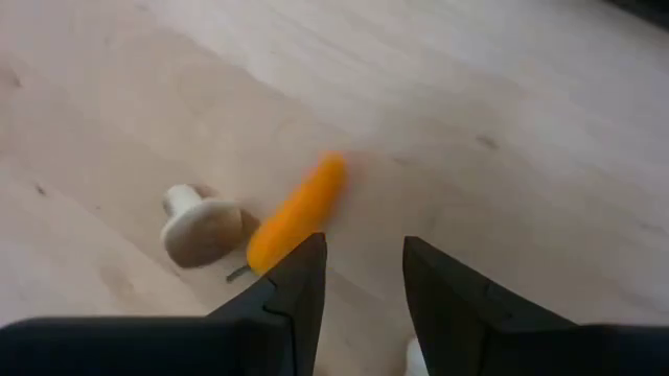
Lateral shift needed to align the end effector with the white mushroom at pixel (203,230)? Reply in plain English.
From here, 0.06 meters left.
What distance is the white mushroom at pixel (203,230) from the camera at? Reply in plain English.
Depth: 0.12 meters.
